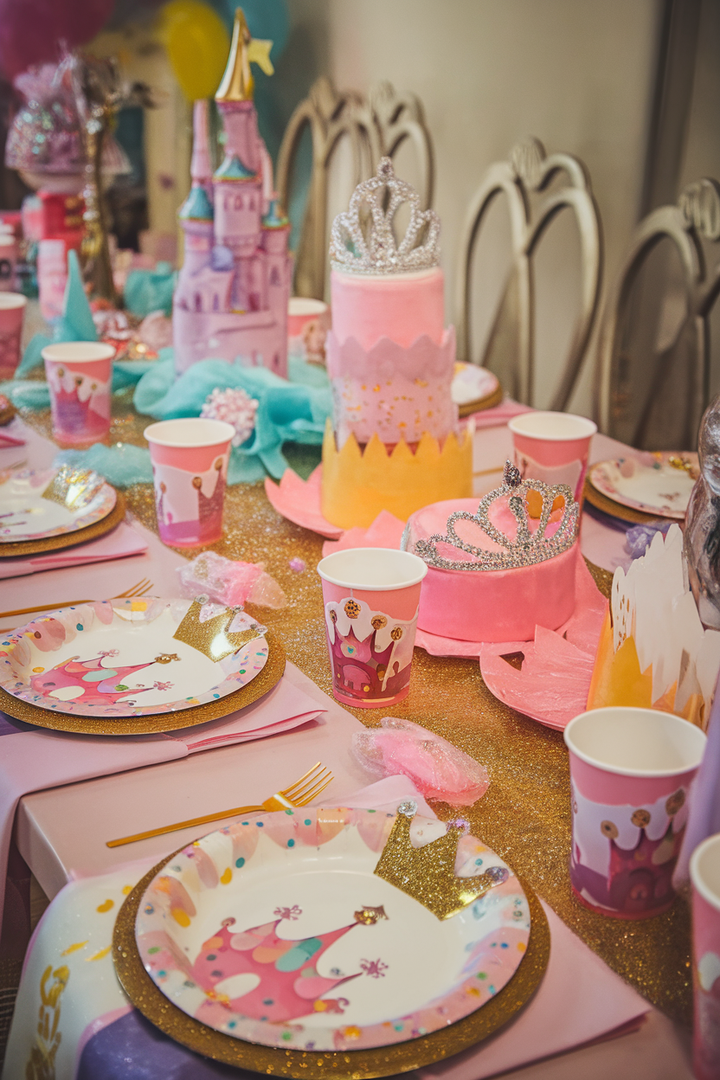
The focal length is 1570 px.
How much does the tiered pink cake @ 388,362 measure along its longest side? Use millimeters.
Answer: 329
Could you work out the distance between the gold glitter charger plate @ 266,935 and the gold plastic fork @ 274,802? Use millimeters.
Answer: 126
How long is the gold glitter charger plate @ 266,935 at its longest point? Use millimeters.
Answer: 223
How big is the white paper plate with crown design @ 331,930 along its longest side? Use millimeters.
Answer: 217
